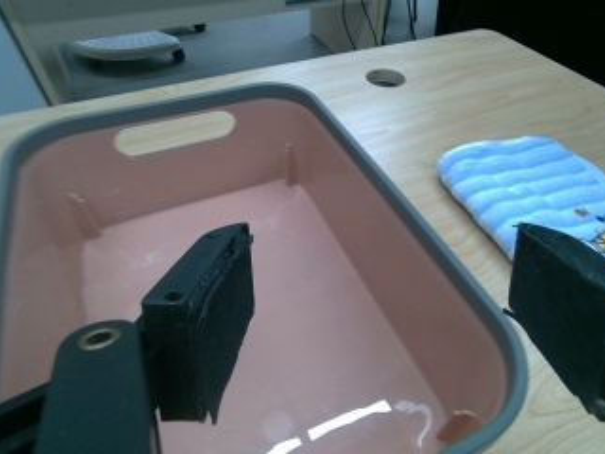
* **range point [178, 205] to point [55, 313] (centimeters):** 13
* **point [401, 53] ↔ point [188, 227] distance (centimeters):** 40
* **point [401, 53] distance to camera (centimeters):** 55
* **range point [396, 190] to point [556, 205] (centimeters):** 18
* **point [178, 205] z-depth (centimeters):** 34
